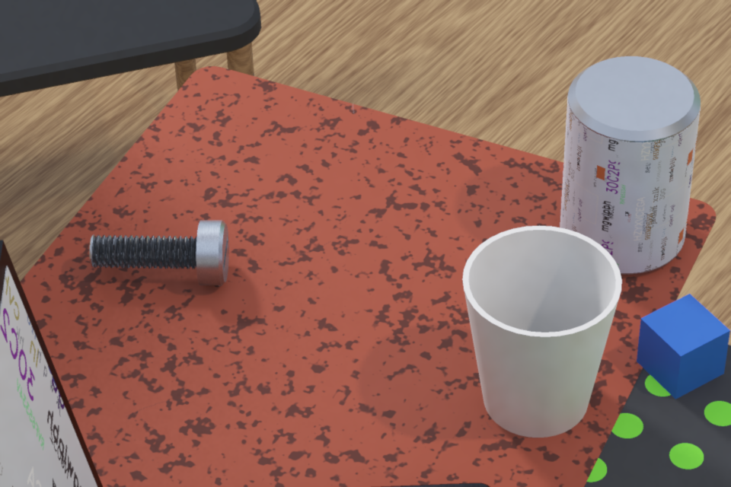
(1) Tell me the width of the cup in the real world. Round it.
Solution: 0.07 meters.
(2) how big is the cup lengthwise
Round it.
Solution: 0.11 meters.
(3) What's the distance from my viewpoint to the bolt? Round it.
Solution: 1.17 meters.
